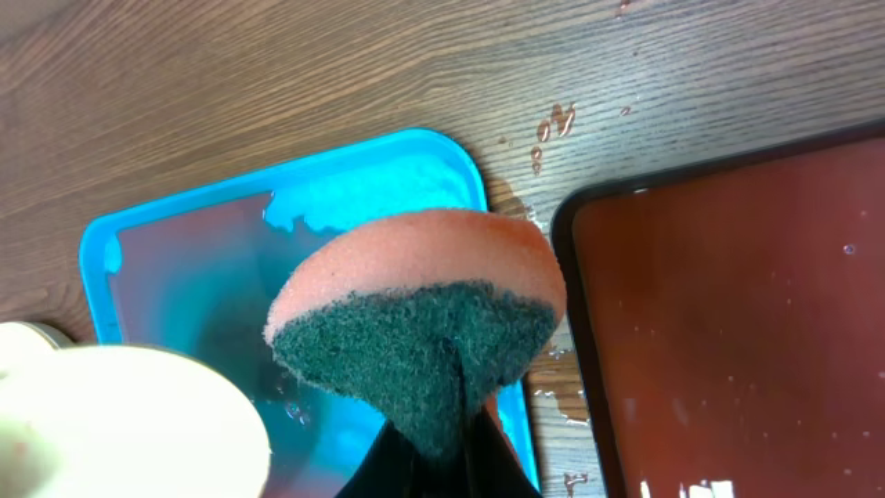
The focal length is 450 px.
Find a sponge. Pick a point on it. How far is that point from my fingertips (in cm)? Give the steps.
Where the fingertips would meet: at (437, 411), depth ≈ 9.5 cm
Sponge: at (419, 309), depth ≈ 6.7 cm
Forward = object depth − fingertip depth = 6.7 − 9.5 = -2.8 cm
Right of the fingertips ≈ -0.3 cm
Down from the fingertips ≈ -2.6 cm
Total distance = √(forward² + right² + down²) = √((-2.8)² + (-0.3)² + (-2.6)²) = 3.8 cm
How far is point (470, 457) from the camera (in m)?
0.07
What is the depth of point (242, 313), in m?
0.39
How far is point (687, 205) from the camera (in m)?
0.26
